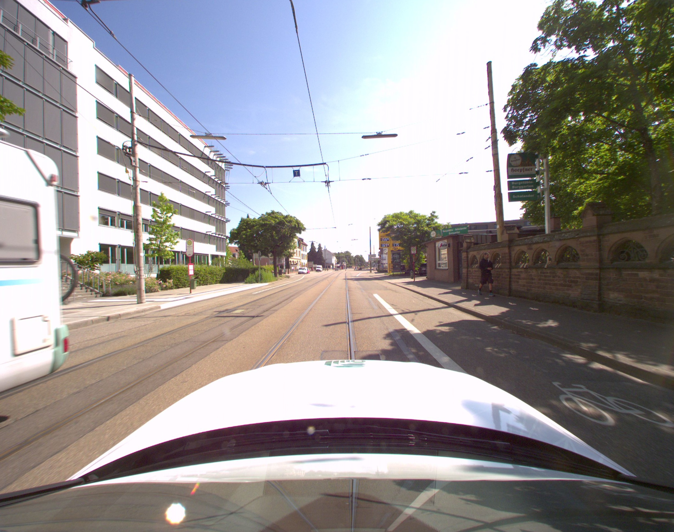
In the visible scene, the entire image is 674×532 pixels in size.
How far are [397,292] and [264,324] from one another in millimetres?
9628

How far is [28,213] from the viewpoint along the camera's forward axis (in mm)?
2665

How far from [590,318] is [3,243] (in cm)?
1008

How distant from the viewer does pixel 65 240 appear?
3023 millimetres

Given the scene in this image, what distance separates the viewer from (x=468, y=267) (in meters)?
13.5

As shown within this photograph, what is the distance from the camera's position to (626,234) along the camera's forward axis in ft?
19.5

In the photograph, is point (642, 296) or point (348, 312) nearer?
point (642, 296)

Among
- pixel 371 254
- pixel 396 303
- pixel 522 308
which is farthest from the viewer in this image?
pixel 371 254

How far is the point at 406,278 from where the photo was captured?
29348 millimetres

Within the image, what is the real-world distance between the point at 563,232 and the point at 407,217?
27.5m

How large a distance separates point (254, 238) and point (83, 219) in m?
33.2

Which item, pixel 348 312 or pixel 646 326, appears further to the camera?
pixel 348 312

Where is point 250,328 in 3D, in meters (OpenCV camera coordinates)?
(-2.43, 1.68, 6.69)

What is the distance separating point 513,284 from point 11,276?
12575 mm

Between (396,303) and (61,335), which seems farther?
(396,303)

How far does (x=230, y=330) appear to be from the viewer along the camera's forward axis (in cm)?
656

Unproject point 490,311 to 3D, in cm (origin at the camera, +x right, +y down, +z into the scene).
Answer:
(460, 143, 782)

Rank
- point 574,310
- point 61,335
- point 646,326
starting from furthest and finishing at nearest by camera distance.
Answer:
1. point 574,310
2. point 646,326
3. point 61,335

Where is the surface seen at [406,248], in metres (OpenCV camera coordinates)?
(8.24, -1.97, 31.91)

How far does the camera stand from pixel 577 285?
723 cm

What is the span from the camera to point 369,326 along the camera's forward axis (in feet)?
20.9

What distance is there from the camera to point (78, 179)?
10.5 feet

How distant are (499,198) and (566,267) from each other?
5546 millimetres
